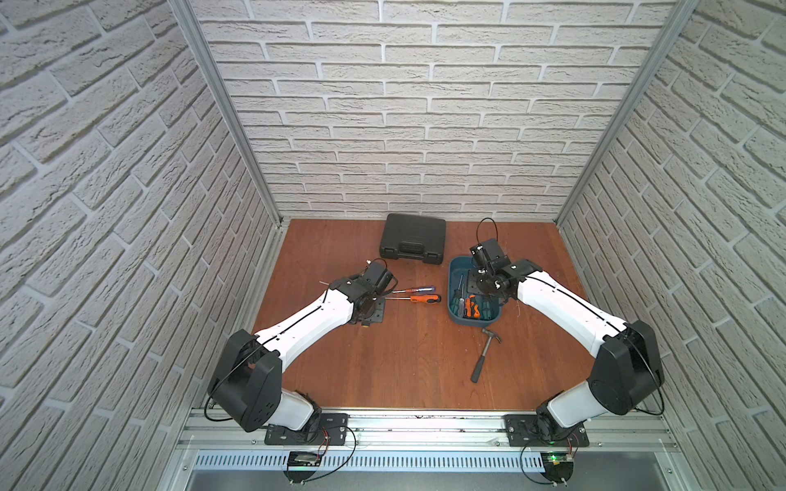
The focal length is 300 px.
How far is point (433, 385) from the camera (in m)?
0.828
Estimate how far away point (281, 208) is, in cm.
123.7
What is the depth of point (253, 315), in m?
0.980
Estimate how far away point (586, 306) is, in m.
0.508
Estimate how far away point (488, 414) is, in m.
0.788
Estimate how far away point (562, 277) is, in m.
1.063
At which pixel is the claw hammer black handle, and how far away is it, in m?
(476, 375), 0.844 m
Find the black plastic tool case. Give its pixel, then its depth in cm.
(398, 228), 116.4 cm
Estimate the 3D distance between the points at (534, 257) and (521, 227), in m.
0.159
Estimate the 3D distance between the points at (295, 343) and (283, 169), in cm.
80.1
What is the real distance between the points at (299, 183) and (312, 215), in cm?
16.6
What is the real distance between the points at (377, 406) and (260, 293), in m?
0.557
